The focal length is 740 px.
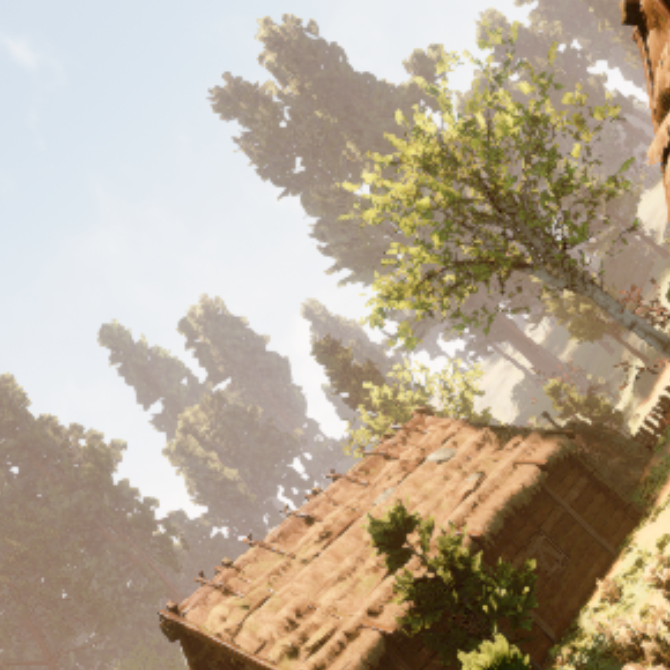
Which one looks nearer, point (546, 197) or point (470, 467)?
point (470, 467)

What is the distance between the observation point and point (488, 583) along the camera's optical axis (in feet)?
53.3

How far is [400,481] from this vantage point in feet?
81.5

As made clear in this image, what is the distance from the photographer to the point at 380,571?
67.6 ft

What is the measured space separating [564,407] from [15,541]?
170 feet

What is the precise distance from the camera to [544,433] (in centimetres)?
2525

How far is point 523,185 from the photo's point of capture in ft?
99.6

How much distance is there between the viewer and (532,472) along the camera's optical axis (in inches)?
916

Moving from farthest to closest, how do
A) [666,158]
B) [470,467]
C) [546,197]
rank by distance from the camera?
[546,197]
[470,467]
[666,158]

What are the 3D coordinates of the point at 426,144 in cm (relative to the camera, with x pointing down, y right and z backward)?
(-754, 362, -2874)

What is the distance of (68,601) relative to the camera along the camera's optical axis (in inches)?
2921

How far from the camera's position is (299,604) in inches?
784

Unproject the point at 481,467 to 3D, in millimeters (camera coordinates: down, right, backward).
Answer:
(4312, 4847, -24343)

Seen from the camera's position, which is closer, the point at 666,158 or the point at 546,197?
the point at 666,158

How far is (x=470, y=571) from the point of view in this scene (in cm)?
1668

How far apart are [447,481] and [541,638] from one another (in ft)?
18.5

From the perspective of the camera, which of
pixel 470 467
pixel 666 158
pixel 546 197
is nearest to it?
pixel 666 158

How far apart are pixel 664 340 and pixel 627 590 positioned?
10676 mm

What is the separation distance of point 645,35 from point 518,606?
11.6 meters

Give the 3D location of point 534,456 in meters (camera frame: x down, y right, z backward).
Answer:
(3.89, 6.52, -24.05)

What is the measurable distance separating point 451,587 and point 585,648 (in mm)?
4486

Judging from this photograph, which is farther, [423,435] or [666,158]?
[423,435]

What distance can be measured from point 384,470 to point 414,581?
876 cm
